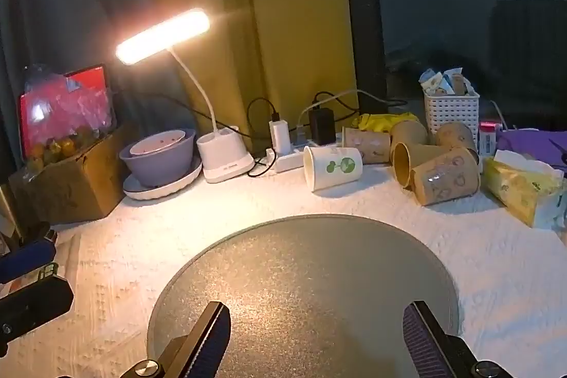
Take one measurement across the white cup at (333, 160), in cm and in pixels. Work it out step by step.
Real size ≈ 6.1 cm
Edge pixels: (333, 146), (333, 185)
Size in pixels = 185 − 146 = 39 px
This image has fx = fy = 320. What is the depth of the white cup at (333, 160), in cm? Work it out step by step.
Depth = focal length × real size ÷ size in pixels = 320 × 6.1 ÷ 39 = 50.1 cm
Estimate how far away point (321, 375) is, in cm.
23.2
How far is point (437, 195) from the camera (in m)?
0.40
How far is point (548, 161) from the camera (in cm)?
41.5
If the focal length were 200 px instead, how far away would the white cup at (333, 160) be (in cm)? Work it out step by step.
Depth = focal length × real size ÷ size in pixels = 200 × 6.1 ÷ 39 = 31.3 cm
